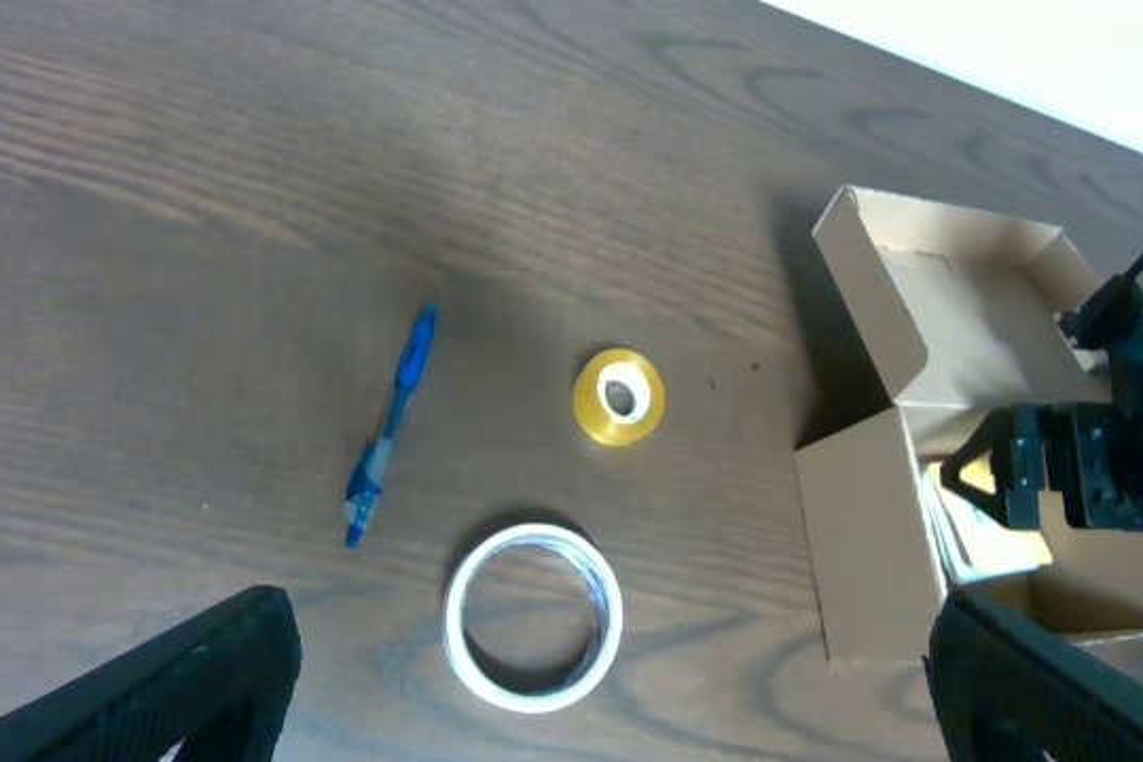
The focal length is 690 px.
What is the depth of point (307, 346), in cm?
37.4
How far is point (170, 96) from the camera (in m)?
0.40
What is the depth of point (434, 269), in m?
0.42
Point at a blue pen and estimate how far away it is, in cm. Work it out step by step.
Position in the image: (365, 479)
Endpoints: (347, 539), (426, 304)
Span in pixels = √((426 − 347)² + (539 − 304)²) = 248 px
True span ≈ 13.8 cm
Distance = focal length × true span / span in pixels = 690 × 13.8 / 248 = 38.4 cm
